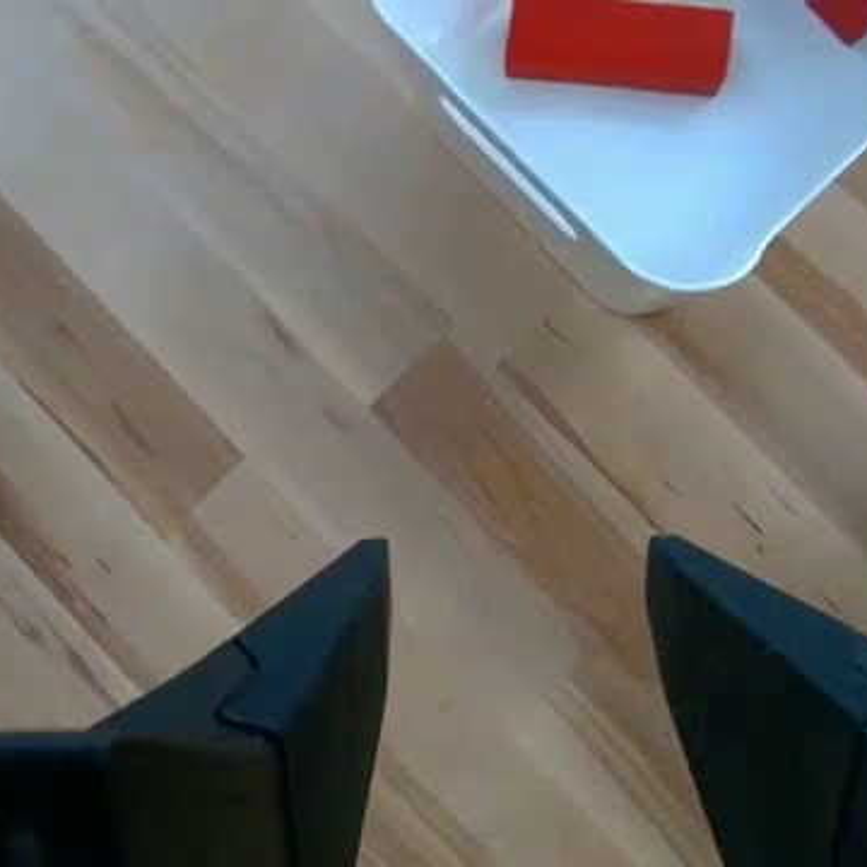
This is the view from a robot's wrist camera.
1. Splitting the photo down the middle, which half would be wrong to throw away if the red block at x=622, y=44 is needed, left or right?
right
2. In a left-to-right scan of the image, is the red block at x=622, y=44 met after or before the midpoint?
after
